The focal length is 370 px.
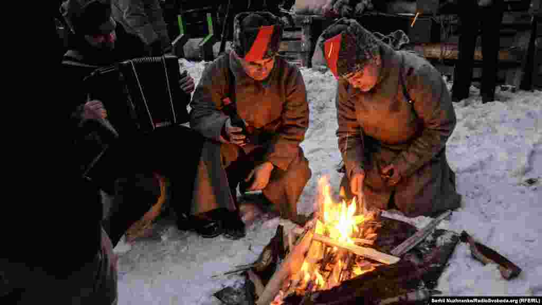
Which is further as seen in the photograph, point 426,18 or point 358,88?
point 426,18

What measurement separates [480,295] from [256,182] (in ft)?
6.83

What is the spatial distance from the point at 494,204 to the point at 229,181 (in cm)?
266

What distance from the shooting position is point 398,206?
379 cm

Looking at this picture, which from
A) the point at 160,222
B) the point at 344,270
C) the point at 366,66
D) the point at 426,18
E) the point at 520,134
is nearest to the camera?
the point at 344,270

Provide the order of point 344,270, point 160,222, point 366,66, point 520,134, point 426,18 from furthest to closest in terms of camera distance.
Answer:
point 426,18 > point 520,134 > point 160,222 > point 366,66 > point 344,270

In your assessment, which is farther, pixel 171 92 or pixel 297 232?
pixel 171 92

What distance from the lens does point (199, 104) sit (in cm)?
370

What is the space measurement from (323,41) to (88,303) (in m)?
2.55

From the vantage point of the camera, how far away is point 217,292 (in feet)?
9.29

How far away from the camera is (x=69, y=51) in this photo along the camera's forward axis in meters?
3.68

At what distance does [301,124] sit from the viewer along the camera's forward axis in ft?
12.4

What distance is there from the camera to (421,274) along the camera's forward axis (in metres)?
2.68

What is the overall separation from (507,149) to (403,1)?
454 cm

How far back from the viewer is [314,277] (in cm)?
260

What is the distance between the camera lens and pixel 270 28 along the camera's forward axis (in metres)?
3.34

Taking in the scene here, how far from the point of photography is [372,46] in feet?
10.2

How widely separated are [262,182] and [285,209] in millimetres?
416

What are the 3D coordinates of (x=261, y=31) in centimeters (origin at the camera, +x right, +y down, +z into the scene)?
(-9, -106, 327)

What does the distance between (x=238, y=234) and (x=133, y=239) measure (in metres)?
1.06

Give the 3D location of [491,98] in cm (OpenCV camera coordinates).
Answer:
(365, -89, 620)

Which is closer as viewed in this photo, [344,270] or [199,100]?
[344,270]

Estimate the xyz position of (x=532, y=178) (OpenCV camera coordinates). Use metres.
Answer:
(2.88, 0.28, 4.13)
